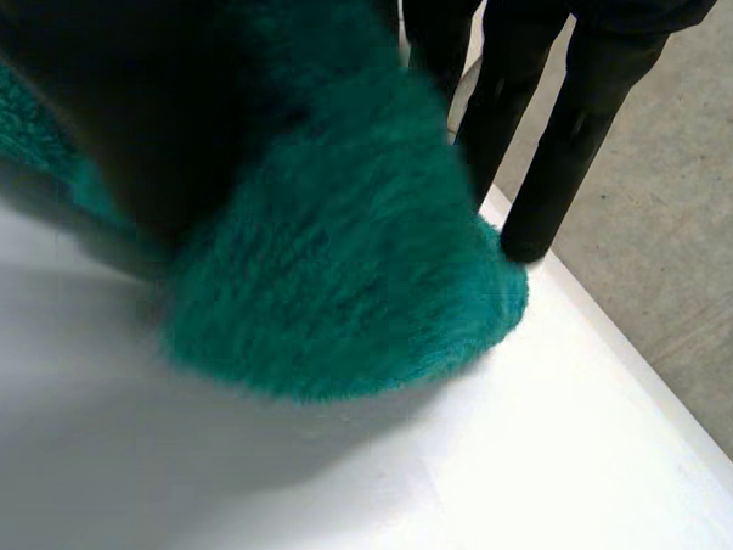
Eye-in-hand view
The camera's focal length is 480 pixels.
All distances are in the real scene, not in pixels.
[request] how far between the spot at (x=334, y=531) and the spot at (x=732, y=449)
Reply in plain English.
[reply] Around 0.593 meters, point to point.
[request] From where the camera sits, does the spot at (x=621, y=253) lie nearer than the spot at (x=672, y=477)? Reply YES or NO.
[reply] NO
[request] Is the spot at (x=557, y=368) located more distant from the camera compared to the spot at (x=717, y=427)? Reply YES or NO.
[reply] NO
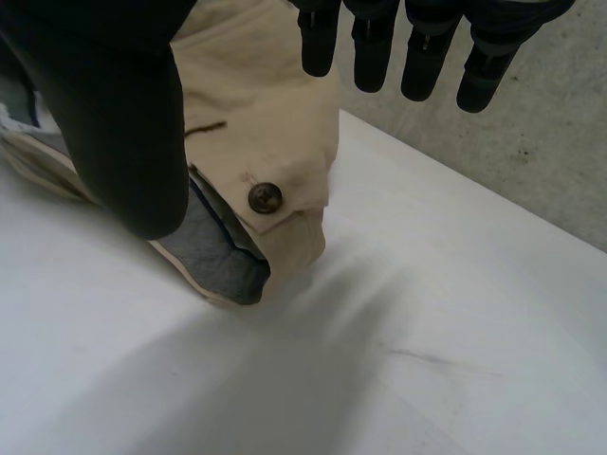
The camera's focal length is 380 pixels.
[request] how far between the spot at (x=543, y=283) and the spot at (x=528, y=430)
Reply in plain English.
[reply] Around 0.216 meters, point to point.
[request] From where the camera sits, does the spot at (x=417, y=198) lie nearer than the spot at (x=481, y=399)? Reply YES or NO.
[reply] NO
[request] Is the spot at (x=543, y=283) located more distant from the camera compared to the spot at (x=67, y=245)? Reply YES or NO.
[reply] YES
